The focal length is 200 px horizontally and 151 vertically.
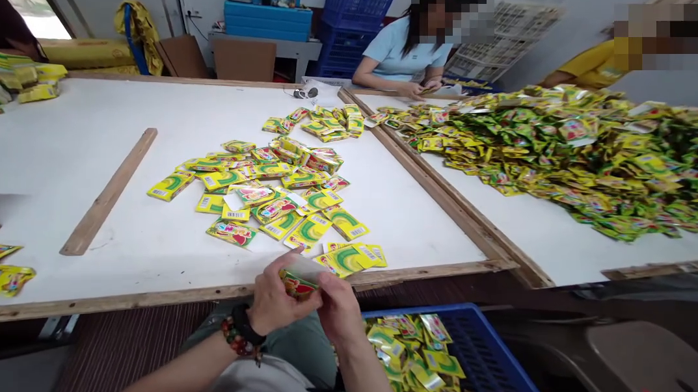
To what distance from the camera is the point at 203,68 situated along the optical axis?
1.74 meters

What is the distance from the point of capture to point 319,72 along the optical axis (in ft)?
7.60

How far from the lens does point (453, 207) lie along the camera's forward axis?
0.67m

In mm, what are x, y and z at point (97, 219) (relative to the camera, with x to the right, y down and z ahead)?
(-473, 65, 251)

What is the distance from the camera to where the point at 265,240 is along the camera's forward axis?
1.254ft

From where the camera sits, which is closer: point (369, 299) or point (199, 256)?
point (199, 256)

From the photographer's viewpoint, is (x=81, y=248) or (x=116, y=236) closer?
(x=81, y=248)

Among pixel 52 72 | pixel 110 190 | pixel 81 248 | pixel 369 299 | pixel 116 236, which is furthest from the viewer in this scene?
pixel 369 299

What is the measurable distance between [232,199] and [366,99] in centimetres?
103.9

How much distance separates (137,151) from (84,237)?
1.035ft

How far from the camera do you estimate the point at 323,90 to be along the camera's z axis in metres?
1.04

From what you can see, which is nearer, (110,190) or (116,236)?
(116,236)

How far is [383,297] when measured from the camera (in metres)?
1.14

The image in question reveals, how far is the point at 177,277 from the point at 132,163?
39.3 centimetres

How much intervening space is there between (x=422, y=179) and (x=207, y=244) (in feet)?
2.10

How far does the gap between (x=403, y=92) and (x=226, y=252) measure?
4.216ft

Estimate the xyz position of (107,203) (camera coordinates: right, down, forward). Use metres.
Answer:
(-0.486, 0.024, 0.275)

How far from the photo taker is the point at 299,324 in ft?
1.49

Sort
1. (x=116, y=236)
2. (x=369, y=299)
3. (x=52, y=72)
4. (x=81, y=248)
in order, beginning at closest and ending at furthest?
(x=81, y=248) < (x=116, y=236) < (x=52, y=72) < (x=369, y=299)

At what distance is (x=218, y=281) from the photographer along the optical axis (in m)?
0.30

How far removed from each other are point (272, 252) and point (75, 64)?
208.3 cm

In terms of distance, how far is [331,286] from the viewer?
26.3 centimetres

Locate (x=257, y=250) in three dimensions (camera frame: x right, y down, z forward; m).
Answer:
(-0.173, 0.143, 0.365)
